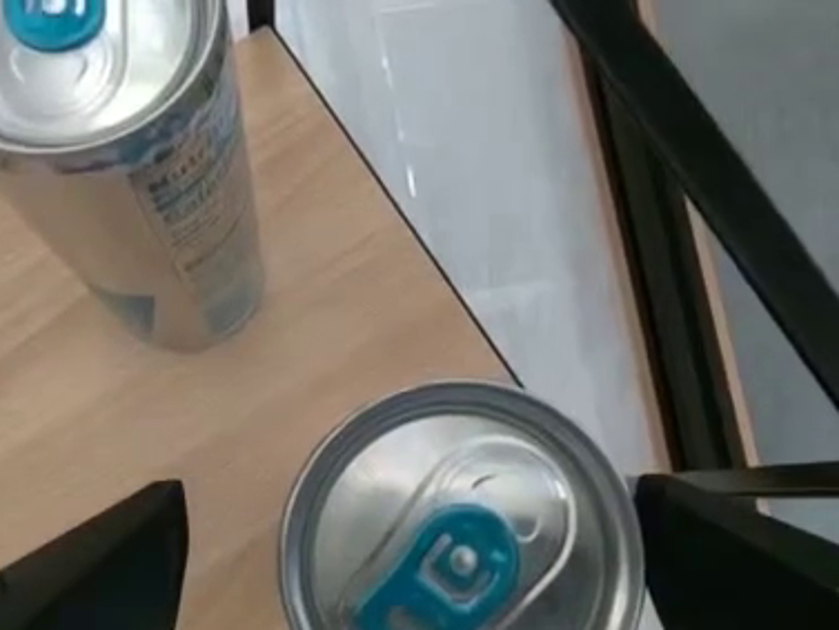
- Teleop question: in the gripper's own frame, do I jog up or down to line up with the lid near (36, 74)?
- up
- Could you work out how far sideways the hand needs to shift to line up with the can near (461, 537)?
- right 6 millimeters
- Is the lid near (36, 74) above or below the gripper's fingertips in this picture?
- above
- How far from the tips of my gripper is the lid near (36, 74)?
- 90 millimeters
